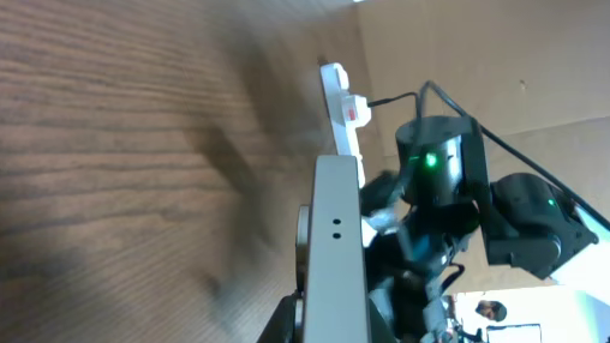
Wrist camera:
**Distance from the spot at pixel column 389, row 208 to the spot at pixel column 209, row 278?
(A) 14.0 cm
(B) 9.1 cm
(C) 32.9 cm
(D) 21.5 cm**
(A)

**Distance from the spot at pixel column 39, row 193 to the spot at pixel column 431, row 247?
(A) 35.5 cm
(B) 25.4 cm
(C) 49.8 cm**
(B)

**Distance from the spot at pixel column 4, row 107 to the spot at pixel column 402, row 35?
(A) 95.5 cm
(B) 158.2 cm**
(A)

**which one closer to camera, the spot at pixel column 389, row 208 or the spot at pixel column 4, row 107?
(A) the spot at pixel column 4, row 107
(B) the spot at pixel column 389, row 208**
(A)

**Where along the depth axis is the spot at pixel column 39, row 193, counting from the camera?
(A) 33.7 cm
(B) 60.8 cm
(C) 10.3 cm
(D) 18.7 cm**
(D)

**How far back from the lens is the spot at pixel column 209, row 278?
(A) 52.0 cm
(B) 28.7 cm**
(B)

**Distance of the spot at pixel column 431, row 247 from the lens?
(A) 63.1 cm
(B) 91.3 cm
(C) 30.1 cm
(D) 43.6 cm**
(C)

